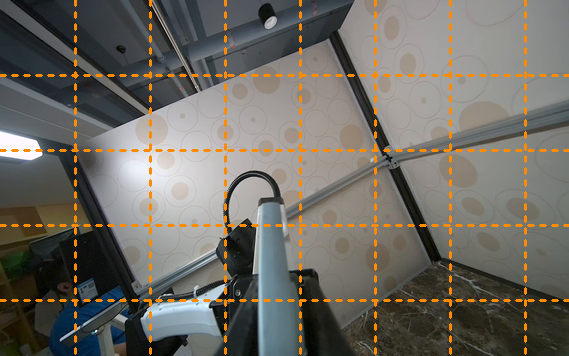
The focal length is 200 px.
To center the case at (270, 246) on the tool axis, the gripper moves zero centimetres to the left and three centimetres up.
